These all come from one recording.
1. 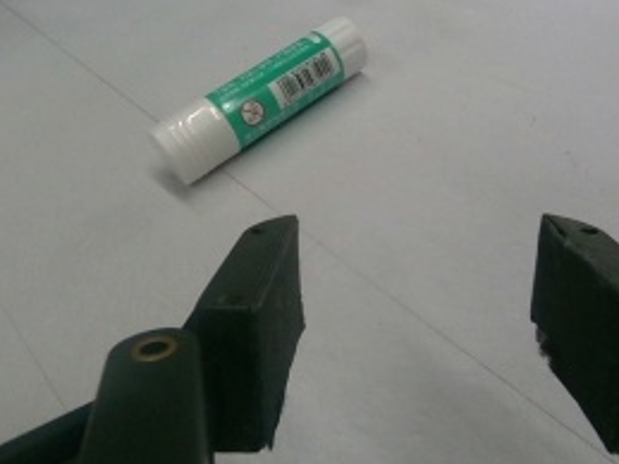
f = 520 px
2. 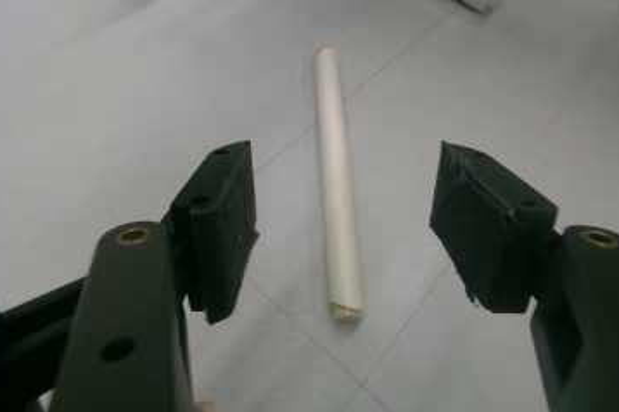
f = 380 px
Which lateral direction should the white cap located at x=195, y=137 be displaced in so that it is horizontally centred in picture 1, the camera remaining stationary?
right
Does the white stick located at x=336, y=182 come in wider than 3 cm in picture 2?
no
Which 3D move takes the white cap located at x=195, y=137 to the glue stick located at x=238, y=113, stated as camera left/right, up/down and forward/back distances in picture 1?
right 1.5 cm; up 1.0 cm; forward 0.5 cm
